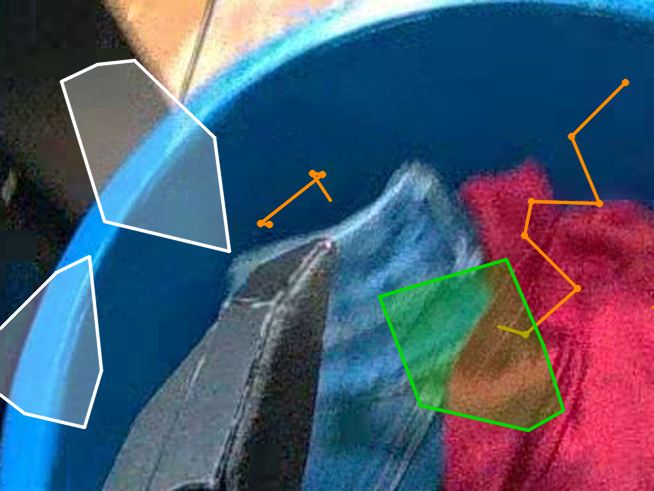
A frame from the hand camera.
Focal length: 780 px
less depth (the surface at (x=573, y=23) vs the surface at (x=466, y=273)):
The surface at (x=573, y=23)
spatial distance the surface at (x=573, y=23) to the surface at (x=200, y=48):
78.1 cm
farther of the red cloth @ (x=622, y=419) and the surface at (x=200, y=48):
The surface at (x=200, y=48)
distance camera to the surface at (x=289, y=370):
9.2 cm
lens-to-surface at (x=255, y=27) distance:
101.6 cm
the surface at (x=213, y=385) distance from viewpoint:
8.2 cm
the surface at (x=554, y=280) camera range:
37.0 cm
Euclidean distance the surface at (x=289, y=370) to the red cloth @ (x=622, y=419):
27.9 cm
